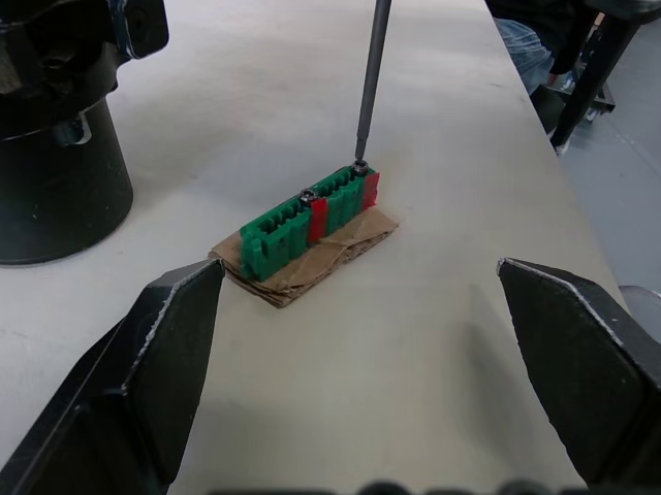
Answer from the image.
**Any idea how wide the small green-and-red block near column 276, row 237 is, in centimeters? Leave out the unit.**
1.4

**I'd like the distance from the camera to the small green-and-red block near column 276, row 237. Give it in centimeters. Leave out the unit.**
10.1

